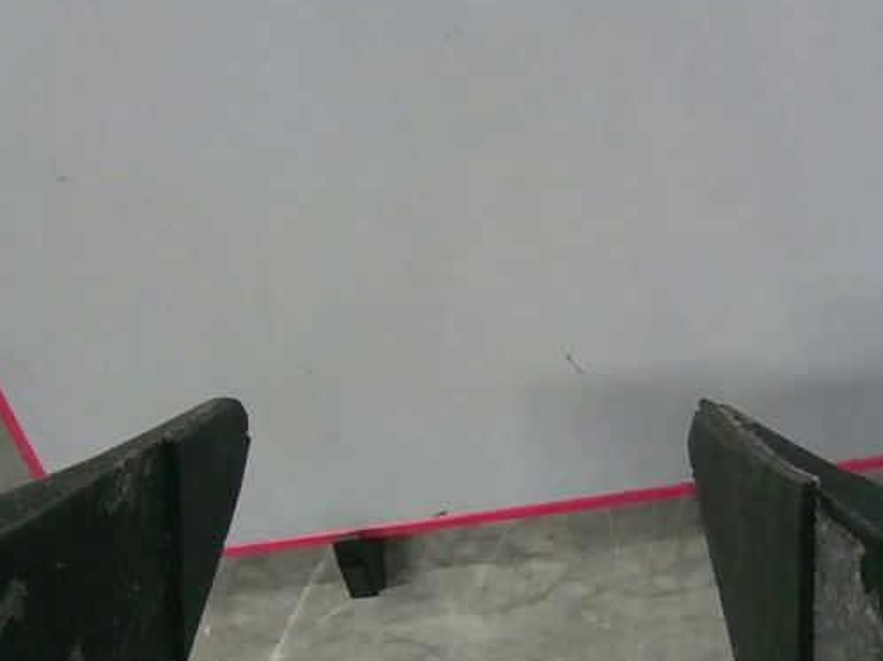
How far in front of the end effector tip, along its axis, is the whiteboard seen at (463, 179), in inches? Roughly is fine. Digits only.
5
